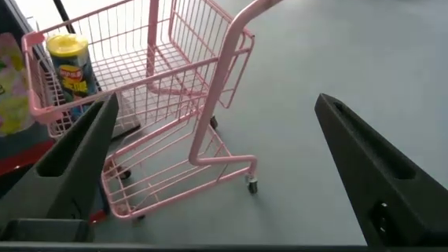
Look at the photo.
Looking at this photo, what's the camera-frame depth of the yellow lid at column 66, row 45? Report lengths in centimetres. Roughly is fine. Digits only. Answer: 46
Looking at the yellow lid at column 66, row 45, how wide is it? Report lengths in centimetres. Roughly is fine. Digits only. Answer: 7
